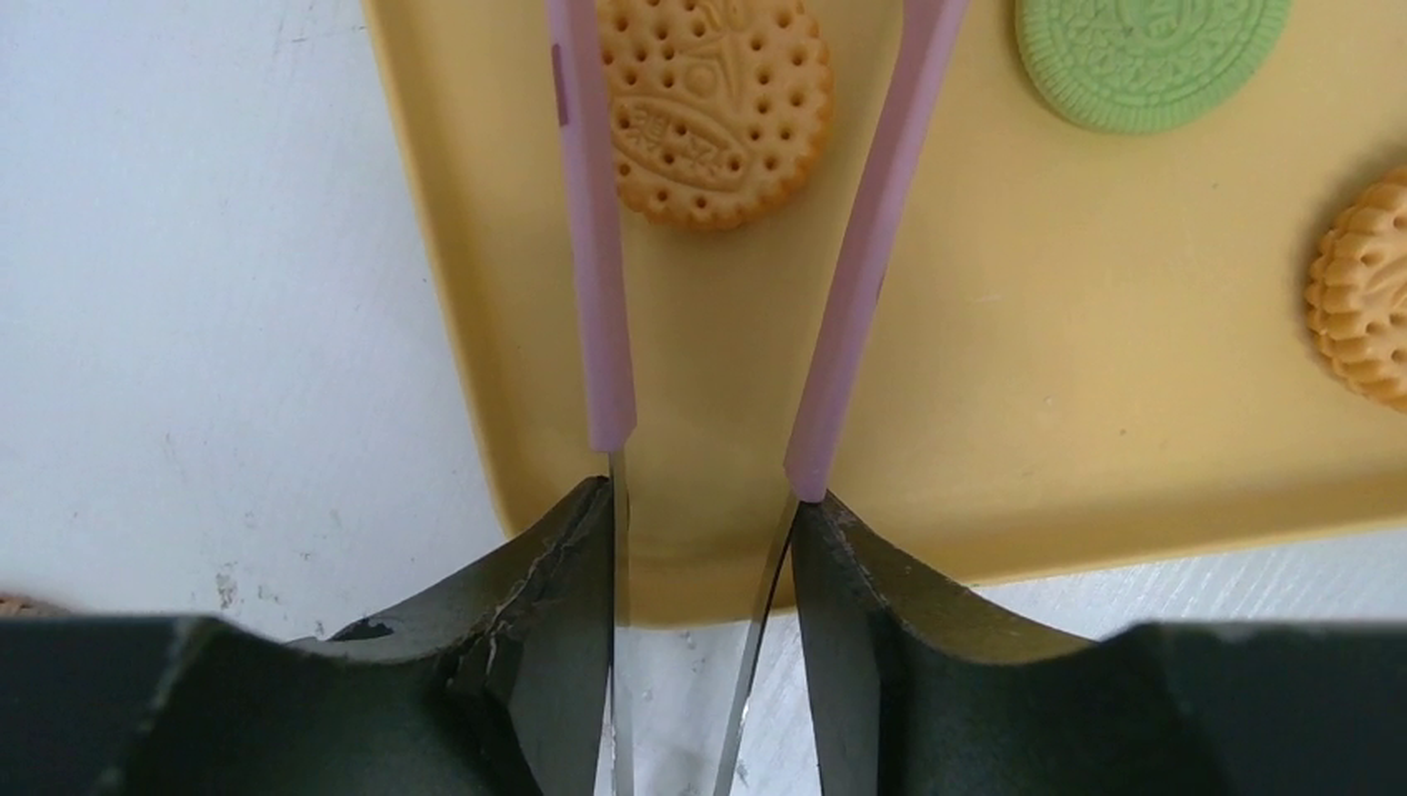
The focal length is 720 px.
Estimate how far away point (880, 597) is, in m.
0.08
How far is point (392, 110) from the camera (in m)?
0.14
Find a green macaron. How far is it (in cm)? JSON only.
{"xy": [1153, 58], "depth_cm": 12.7}
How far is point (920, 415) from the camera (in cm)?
14.7
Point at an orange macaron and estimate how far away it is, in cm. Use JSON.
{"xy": [714, 108], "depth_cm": 12.7}
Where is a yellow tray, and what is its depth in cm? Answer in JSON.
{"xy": [996, 415], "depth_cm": 14.5}
